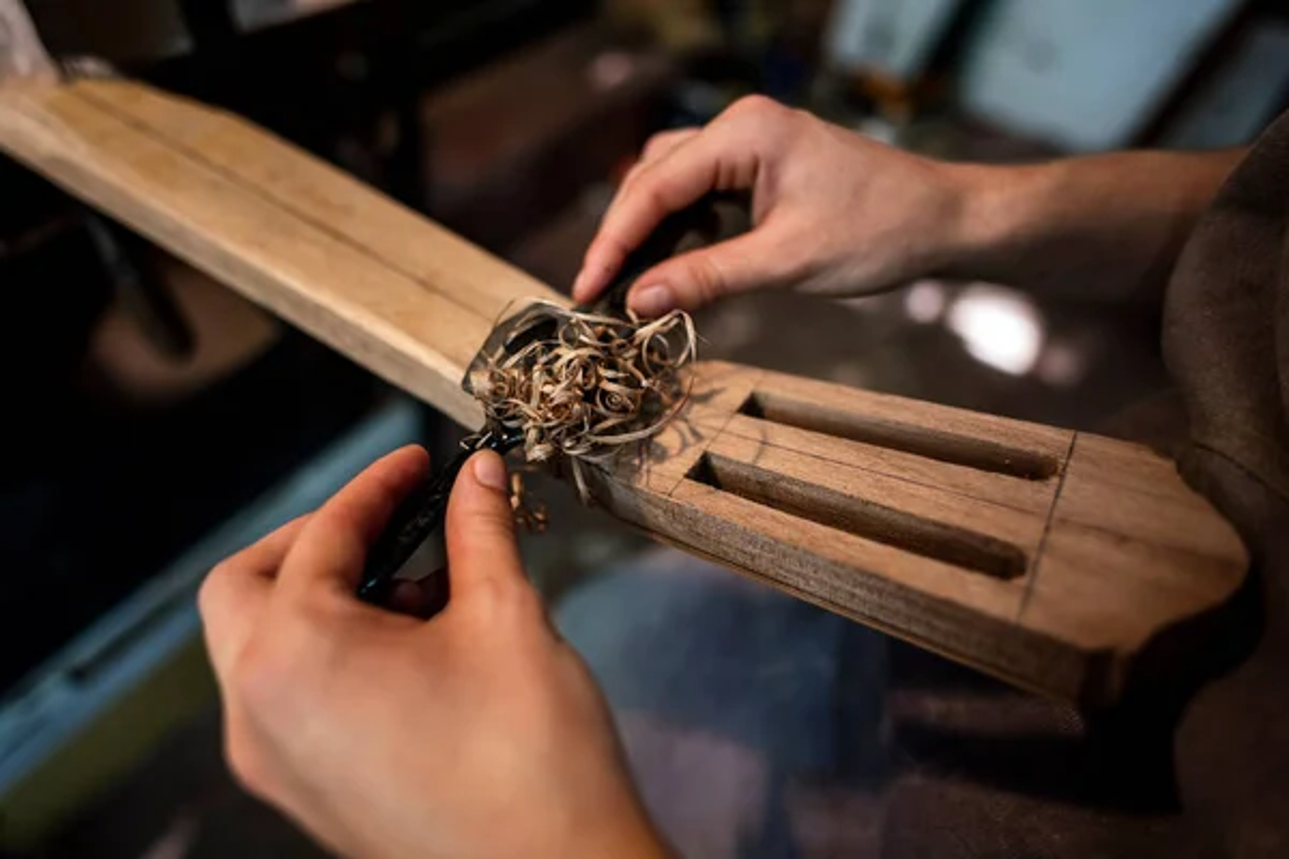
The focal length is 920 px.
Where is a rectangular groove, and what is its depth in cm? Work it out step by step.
Location: (864, 518)
Opposite edges: (697, 467), (1023, 565)
Apparent span = √((1023 - 697)² + (565 - 467)²) = 340 px
Real span ≈ 11.4 cm
Distance from the camera = focal length × real span / apparent span = 920 × 11.4 / 340 = 30.8 cm
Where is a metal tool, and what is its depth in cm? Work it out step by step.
Location: (510, 336)
Opposite edges: (364, 598), (703, 198)
Apparent span = √((703 - 364)² + (598 - 198)²) = 524 px
Real span ≈ 18.7 cm
Distance from the camera = focal length × real span / apparent span = 920 × 18.7 / 524 = 32.8 cm
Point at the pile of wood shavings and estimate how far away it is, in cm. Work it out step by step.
Location: (589, 385)
Opposite edges: (488, 417), (694, 353)
Apparent span = √((694 - 488)² + (417 - 353)²) = 216 px
Real span ≈ 7.7 cm
Distance from the camera = focal length × real span / apparent span = 920 × 7.7 / 216 = 32.8 cm
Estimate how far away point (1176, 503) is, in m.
0.284
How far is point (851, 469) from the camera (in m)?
0.314
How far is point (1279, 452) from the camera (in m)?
0.298
